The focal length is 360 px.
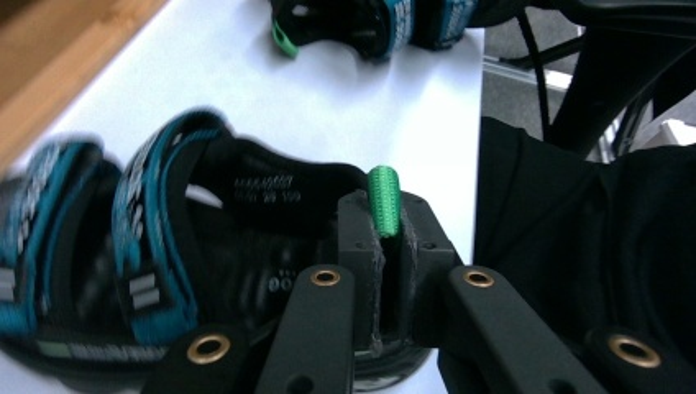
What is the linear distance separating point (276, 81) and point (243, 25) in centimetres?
6.5

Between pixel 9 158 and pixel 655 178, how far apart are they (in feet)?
1.399

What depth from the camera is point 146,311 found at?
0.298 feet

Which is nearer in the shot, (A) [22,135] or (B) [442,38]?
(A) [22,135]

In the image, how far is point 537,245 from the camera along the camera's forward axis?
0.300m

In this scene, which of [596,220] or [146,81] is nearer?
[146,81]

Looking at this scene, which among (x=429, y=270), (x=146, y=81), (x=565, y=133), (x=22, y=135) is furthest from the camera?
(x=565, y=133)

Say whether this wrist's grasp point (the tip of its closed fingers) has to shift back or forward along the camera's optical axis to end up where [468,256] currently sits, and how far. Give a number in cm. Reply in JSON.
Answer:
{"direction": "forward", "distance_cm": 7.6}

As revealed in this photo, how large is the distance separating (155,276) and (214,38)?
21.7cm

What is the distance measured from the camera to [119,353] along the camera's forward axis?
0.092 m

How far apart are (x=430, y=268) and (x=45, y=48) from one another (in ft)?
0.933

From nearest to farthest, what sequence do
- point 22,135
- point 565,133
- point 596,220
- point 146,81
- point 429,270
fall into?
1. point 429,270
2. point 22,135
3. point 146,81
4. point 596,220
5. point 565,133

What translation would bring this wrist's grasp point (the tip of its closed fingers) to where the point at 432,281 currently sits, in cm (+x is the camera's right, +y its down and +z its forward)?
(0.9, 1.1, -3.6)

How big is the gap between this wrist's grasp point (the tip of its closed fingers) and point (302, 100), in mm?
146

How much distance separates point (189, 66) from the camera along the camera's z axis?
24.0 centimetres

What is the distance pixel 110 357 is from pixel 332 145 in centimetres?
15.5

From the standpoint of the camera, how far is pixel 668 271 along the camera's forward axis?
226 mm

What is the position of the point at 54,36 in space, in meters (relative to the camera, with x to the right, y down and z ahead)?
(-0.194, -0.106, 0.234)

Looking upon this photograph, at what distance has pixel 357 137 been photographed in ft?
0.734

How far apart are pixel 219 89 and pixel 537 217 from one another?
0.934ft

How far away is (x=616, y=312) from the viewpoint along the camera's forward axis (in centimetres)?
22.7

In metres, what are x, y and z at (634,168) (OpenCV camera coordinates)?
(0.240, -0.024, 0.296)

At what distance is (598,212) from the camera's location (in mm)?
285

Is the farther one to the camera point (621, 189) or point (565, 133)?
point (565, 133)

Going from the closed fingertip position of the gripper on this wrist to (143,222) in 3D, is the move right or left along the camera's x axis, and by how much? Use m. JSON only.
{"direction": "left", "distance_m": 0.074}

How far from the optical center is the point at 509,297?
2.53 inches

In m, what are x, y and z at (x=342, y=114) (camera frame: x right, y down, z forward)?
(-0.004, -0.054, 0.232)
